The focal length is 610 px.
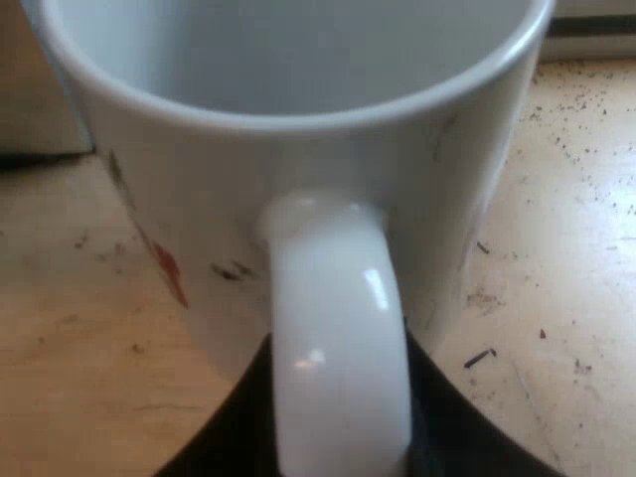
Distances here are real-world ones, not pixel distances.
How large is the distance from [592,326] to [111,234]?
14.3cm

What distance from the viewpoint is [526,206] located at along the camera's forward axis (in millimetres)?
191

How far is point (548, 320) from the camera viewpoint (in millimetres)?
168

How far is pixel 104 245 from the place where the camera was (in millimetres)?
186

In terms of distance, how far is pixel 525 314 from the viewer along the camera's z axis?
0.169 m

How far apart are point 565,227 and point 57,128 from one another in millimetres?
163

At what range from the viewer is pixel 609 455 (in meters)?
0.147

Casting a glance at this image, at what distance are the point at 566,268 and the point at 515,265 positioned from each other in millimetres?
15

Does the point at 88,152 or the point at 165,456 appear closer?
the point at 165,456

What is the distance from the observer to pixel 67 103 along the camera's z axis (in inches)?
7.45

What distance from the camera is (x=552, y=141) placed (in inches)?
8.12

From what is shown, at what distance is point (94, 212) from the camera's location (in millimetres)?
194

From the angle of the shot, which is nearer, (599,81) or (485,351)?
(485,351)

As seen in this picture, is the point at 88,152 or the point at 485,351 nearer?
the point at 485,351

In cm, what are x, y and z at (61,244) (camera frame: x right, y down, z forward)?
(-8.1, -0.1, 18.7)

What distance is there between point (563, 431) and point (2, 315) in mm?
154

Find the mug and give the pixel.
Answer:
(298,148)

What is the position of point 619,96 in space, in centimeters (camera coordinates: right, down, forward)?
(10.4, -5.4, 21.8)
